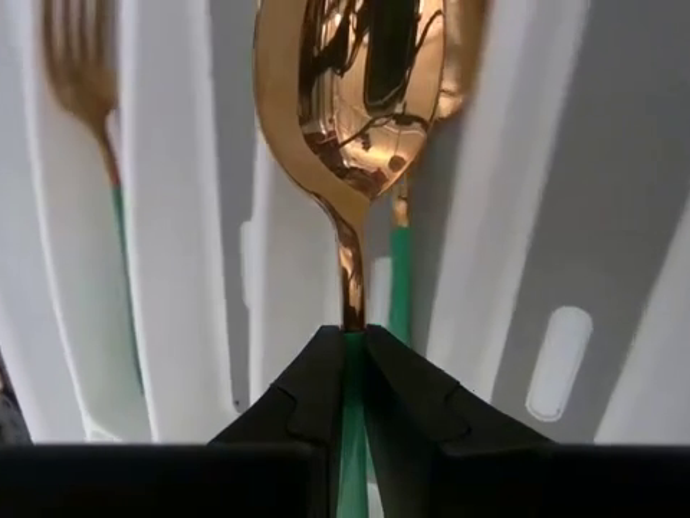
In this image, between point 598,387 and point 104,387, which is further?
point 104,387

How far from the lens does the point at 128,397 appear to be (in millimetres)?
251

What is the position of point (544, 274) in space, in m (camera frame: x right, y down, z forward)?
(0.058, 0.004, 0.141)

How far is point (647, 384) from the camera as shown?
137 millimetres

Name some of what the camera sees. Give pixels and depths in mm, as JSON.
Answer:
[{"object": "fork", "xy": [82, 65], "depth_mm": 180}, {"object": "gold spoon", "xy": [365, 101], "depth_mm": 100}]

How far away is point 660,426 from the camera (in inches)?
5.49

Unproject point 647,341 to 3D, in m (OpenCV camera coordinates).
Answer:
(0.084, 0.023, 0.134)

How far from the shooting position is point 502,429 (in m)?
0.06

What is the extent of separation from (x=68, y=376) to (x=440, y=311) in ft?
0.74

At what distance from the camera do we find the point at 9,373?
252mm

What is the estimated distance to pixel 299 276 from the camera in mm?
170

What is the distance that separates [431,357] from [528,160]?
7.4 centimetres

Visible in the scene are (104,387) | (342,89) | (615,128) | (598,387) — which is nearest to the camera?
(342,89)

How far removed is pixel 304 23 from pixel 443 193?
0.07 metres

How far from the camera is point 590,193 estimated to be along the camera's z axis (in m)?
0.13

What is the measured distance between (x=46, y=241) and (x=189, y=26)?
115 millimetres

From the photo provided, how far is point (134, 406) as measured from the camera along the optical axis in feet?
0.81
